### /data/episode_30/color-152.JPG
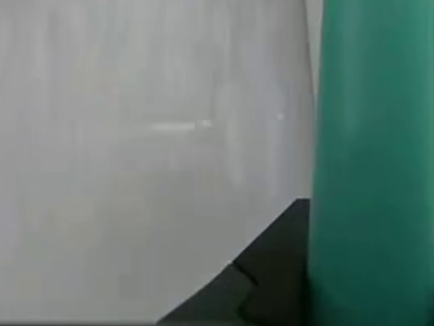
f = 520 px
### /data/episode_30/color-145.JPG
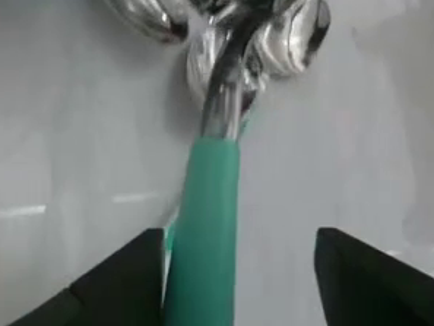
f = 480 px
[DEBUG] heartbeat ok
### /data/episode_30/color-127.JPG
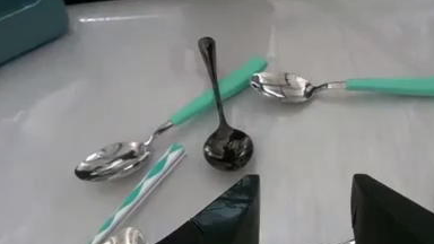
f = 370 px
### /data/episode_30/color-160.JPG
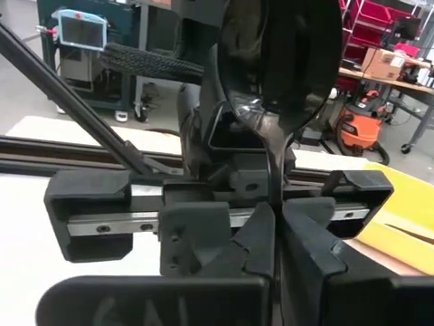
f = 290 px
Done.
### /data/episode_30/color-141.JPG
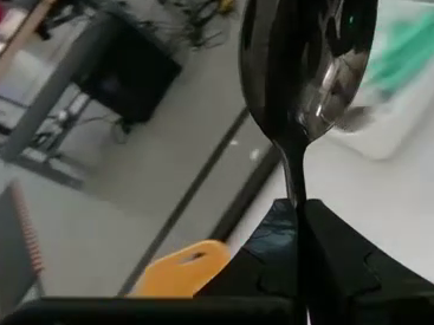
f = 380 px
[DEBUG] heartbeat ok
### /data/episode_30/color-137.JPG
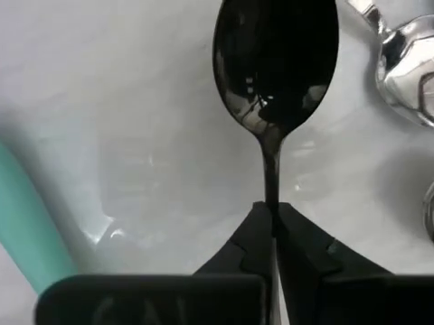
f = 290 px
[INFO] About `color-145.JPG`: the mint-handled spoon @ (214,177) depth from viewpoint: 10 cm
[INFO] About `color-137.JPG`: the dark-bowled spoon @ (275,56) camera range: 10 cm
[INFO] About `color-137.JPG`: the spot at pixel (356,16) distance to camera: 12 cm
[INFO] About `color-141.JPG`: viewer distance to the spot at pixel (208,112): 216 cm
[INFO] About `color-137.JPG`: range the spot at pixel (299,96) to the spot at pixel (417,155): 7 cm
